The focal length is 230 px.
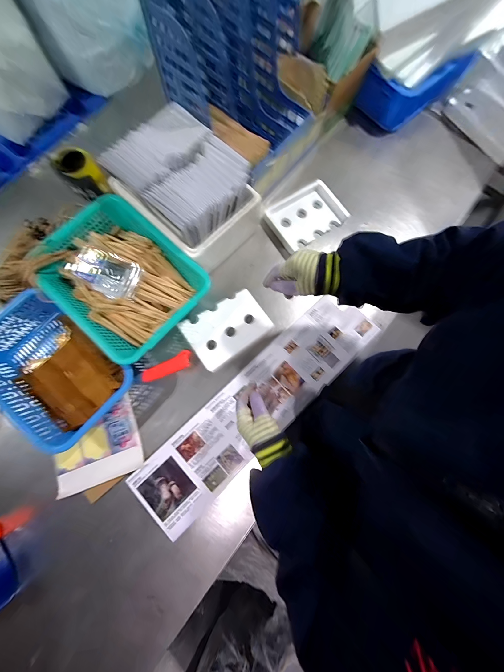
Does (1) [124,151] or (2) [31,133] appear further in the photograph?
(2) [31,133]

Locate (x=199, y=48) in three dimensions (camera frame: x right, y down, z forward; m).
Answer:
(-0.106, -0.581, 0.468)

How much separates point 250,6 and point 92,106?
1.586 metres

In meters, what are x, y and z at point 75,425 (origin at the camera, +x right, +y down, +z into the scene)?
(-0.395, 0.201, 0.518)

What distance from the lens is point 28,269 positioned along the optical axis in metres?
0.497

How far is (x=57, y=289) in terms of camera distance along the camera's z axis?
1.700 feet

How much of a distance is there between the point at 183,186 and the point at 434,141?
2.698 feet

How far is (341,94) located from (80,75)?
151.6cm

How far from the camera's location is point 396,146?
2.376 ft

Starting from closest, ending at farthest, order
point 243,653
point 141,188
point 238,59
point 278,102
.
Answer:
point 141,188 < point 238,59 < point 278,102 < point 243,653

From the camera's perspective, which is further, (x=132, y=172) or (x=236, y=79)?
(x=236, y=79)

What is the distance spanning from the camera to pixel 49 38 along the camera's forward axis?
1188 mm

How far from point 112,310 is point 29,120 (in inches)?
64.54

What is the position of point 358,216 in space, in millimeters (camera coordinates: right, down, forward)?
(305, -343, 667)

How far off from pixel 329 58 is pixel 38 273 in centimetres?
83.2

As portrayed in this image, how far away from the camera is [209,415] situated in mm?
542

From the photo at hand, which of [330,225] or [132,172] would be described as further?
[330,225]

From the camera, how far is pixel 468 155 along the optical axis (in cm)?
72.4

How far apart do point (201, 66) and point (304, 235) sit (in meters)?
0.419

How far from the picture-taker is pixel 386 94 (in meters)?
0.654

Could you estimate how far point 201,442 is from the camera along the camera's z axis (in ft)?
1.755

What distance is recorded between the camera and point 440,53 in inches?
25.31

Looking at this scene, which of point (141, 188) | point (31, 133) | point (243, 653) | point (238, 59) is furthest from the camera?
point (31, 133)
